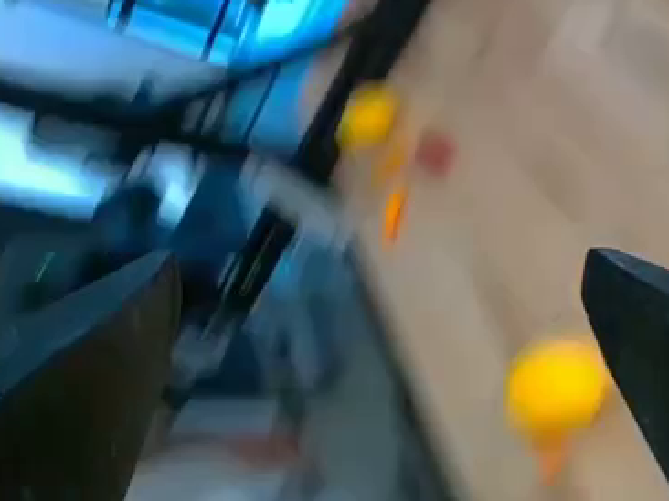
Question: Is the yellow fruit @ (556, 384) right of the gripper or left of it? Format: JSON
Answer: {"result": "right"}

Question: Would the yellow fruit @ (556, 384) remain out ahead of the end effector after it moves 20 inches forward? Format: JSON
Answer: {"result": false}

